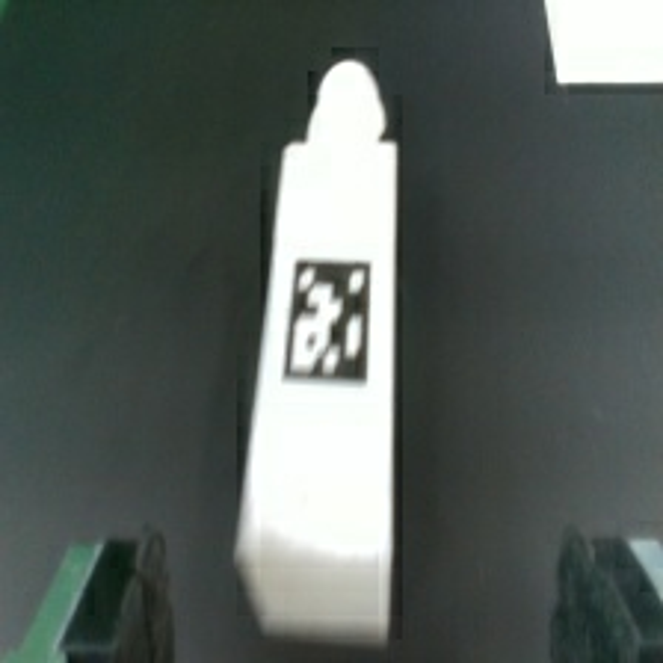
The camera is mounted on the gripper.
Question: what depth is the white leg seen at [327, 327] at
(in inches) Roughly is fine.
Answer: 4 inches

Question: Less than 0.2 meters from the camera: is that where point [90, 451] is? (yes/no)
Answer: Yes

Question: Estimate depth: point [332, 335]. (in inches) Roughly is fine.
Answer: 4 inches

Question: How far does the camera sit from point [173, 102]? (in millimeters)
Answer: 185 millimeters

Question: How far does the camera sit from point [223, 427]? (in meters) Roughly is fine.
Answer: 0.14 meters

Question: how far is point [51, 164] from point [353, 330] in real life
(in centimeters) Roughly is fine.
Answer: 14 centimeters

